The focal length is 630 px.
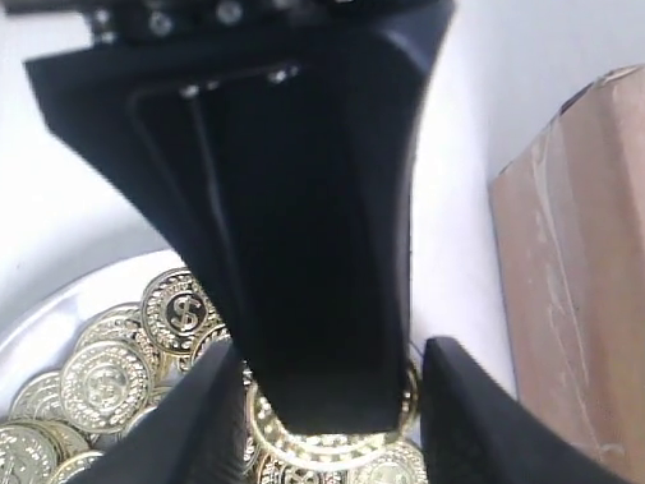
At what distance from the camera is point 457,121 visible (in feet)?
0.982

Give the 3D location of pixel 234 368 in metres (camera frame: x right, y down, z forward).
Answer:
(-0.015, 0.021, 0.106)

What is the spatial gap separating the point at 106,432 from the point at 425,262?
147 mm

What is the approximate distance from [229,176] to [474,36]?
0.871 ft

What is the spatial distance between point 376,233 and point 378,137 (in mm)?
13

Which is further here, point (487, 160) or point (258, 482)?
point (487, 160)

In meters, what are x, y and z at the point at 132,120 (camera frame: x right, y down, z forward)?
(-0.024, -0.015, 0.078)

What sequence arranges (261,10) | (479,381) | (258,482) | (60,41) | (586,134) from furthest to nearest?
(60,41) > (258,482) > (586,134) > (479,381) > (261,10)

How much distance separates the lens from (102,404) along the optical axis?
0.245m

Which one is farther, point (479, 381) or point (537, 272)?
point (537, 272)

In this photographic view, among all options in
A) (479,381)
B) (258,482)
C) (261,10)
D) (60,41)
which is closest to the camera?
(261,10)

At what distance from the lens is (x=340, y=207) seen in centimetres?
8.1

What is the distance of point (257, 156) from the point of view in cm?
7.9

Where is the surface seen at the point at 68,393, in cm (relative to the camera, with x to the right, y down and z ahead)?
(-9.6, 5.7, 24.4)

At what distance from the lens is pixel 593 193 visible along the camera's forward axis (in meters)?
0.205

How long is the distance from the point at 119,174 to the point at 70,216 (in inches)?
7.89

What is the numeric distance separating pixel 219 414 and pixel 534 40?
0.930 ft

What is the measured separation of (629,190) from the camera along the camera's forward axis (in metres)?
0.190

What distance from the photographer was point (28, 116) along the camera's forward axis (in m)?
0.275

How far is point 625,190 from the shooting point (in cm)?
19.0

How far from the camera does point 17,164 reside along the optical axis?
0.270 m

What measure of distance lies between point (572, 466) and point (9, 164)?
259 millimetres

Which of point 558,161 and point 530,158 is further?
point 530,158
